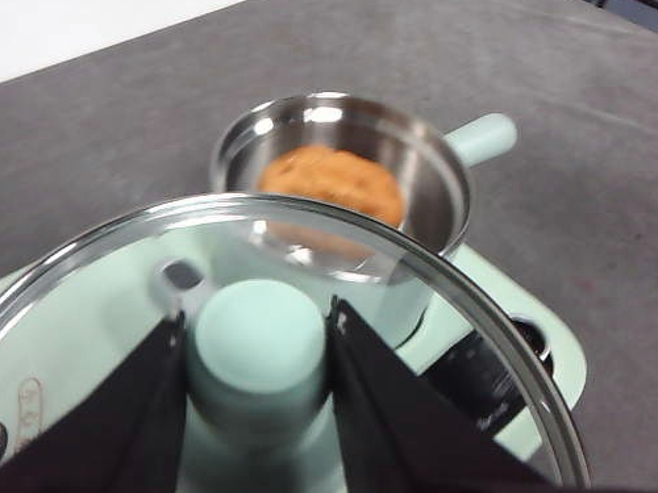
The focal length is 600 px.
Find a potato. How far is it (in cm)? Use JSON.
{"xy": [332, 182], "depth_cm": 36.3}
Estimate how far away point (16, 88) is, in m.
0.63
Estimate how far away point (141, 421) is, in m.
0.09
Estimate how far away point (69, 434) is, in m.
0.08
